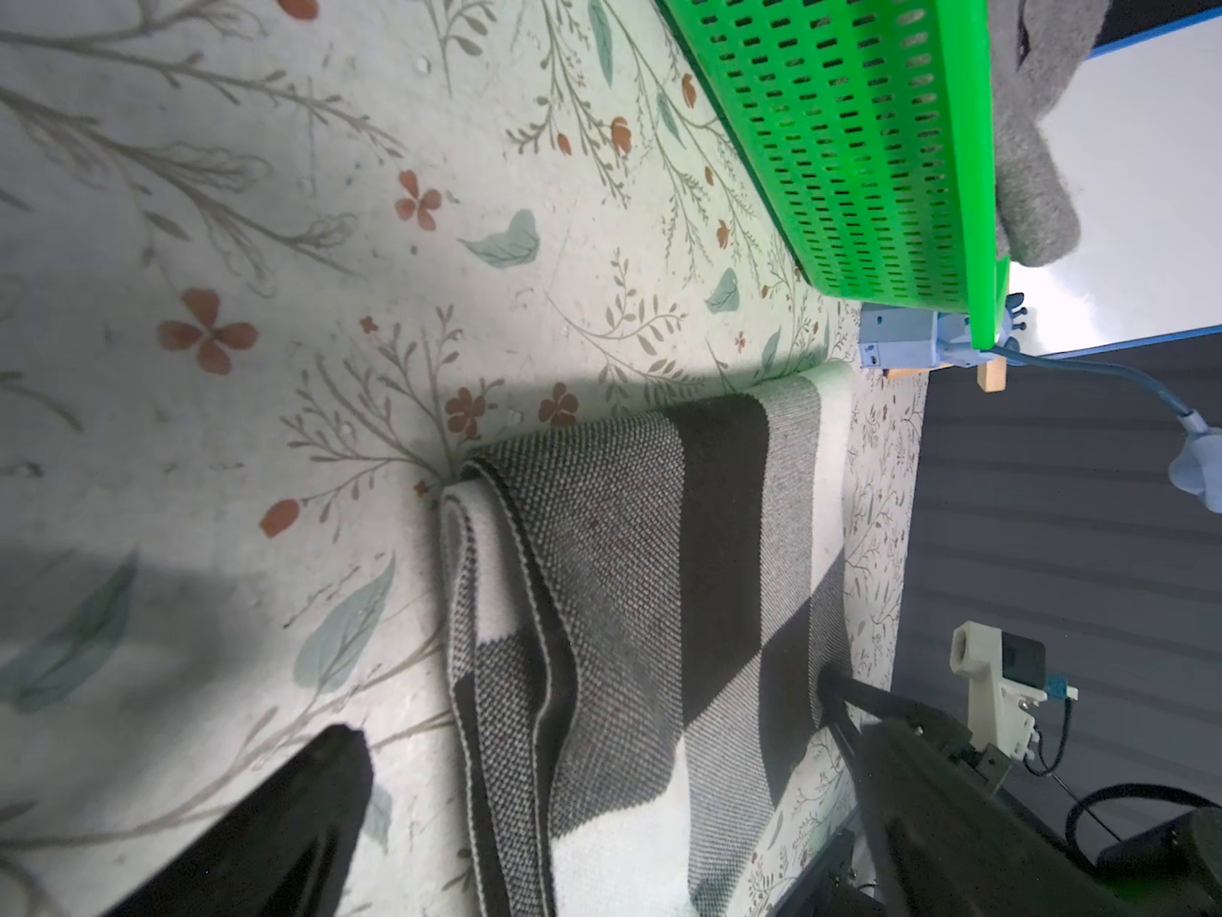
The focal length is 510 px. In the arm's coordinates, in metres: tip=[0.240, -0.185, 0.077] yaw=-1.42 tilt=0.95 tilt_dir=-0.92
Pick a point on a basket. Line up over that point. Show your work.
Basket: pixel (865, 143)
Spot straight below the gripper: (450, 667)
Offset right in the picture ≈ 0.151 m
Offset up in the picture ≈ 0.155 m
Picture right, in the arm's axes = (cos(yaw), sin(yaw)) = (cos(-1.42), sin(-1.42)) = (0.150, -0.989)
Picture up, in the arm's axes = (-sin(yaw), cos(yaw)) = (0.989, 0.150)
Move = offset right * picture right + offset up * picture up = 0.151 * (0.150, -0.989) + 0.155 * (0.989, 0.150) = (0.176, -0.126) m
Target = tip + move = (0.240, -0.185) + (0.176, -0.126) = (0.416, -0.311) m
Distance to move = sqrt(0.176^2 + (-0.126)^2) = 0.216 m
Already lined up (within 0.02 m)? 0.216 >= 0.02, so no
